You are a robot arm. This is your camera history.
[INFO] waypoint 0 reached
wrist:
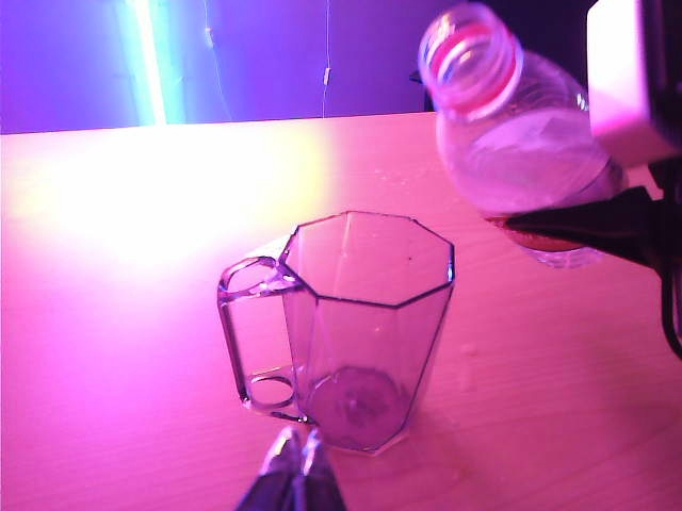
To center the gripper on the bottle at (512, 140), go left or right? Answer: Right
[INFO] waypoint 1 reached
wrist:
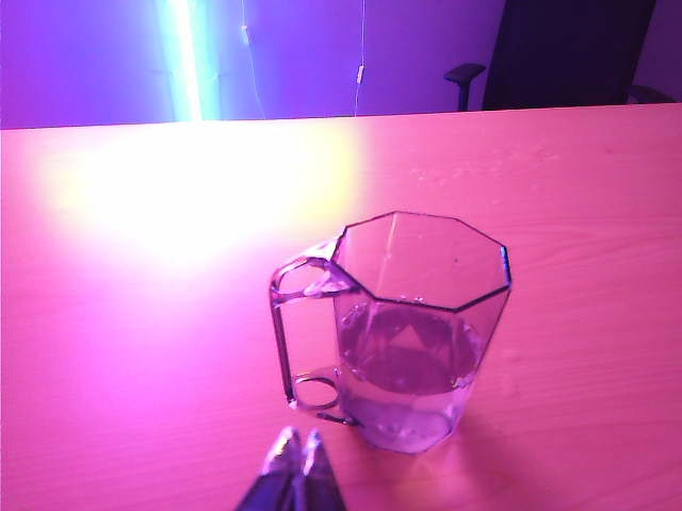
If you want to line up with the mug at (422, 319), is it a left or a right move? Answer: Right
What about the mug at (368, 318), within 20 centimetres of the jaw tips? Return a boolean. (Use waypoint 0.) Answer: True
